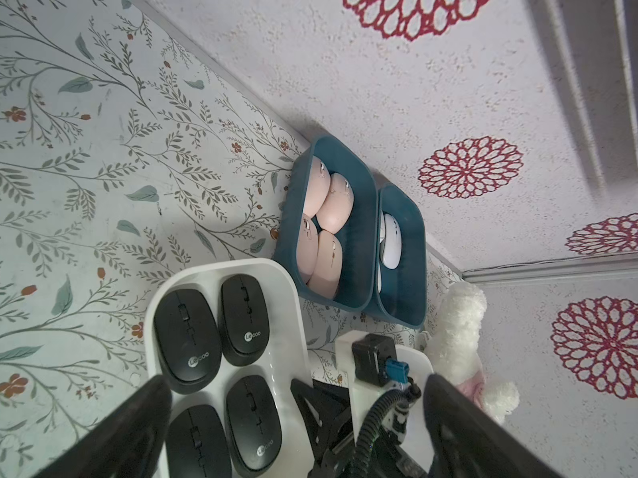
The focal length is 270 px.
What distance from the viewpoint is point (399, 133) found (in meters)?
0.48

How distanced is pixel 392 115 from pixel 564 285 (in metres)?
0.70

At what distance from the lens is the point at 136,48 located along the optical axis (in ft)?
1.00

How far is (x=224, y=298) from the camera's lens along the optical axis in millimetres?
301

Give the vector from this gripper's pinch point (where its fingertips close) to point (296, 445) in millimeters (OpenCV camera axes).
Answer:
(-21, 185, 228)

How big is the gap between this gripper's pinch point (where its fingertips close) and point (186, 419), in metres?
0.23

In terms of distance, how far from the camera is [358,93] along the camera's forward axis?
0.43m

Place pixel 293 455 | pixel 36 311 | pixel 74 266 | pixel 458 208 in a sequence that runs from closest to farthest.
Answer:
pixel 36 311 → pixel 74 266 → pixel 293 455 → pixel 458 208

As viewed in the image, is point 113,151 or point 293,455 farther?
point 293,455

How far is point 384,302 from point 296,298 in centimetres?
28.7

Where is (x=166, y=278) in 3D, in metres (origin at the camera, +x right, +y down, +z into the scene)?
(-0.166, 0.040, 0.280)

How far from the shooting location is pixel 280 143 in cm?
43.7

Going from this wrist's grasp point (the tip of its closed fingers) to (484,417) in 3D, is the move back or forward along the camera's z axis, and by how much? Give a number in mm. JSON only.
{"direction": "back", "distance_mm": 22}

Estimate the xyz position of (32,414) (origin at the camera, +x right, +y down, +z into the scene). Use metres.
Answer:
(-0.225, 0.130, 0.195)

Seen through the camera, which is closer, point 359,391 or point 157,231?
point 359,391

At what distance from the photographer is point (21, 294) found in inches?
7.96

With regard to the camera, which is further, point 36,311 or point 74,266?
point 74,266

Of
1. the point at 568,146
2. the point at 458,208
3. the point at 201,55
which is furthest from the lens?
the point at 458,208

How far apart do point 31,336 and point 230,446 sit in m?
0.21

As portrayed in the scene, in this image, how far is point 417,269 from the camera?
57.1 centimetres

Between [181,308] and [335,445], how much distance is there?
0.19 m

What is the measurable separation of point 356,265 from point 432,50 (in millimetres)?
304

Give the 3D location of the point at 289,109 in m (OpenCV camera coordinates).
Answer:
(-0.054, -0.214, 0.466)

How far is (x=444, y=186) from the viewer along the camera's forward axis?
1.941ft

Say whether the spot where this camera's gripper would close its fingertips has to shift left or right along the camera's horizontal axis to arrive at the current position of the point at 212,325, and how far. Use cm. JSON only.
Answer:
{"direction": "left", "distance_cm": 10.8}

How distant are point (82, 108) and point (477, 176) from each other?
2.066ft

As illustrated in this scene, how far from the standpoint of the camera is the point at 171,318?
252mm
